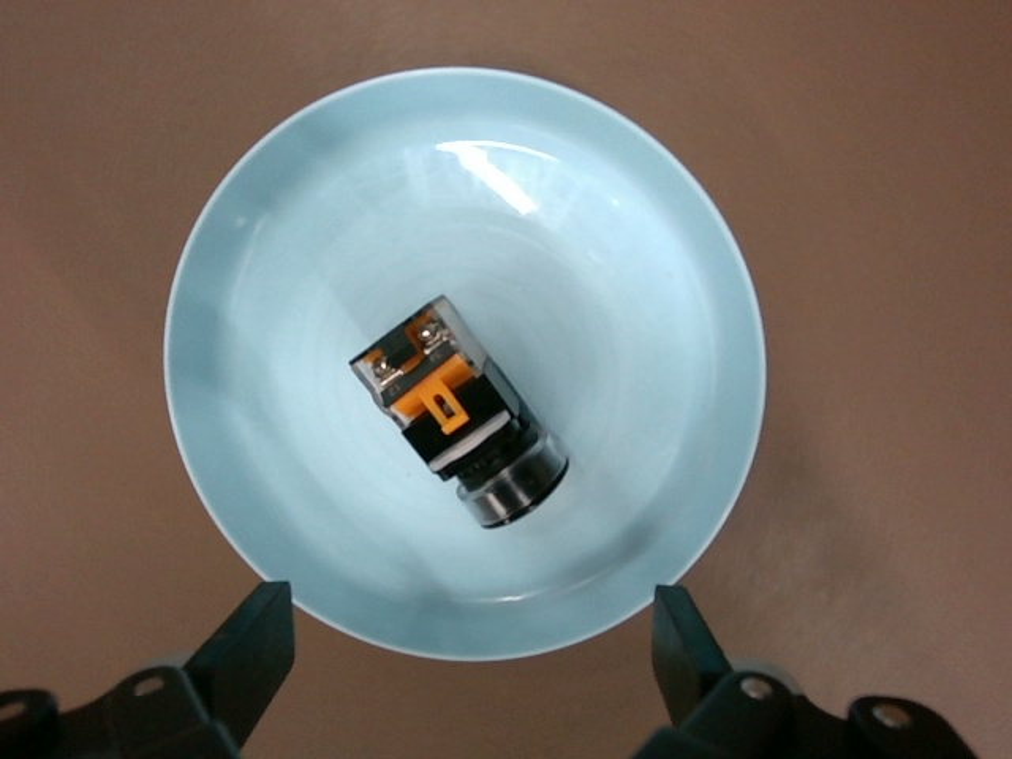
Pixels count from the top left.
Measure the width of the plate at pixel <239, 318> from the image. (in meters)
0.185 m

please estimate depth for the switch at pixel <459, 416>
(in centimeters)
17.3 cm

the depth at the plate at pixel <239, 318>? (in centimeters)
20.0 cm

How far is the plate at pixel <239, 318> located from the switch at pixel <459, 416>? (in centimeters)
8.4 cm

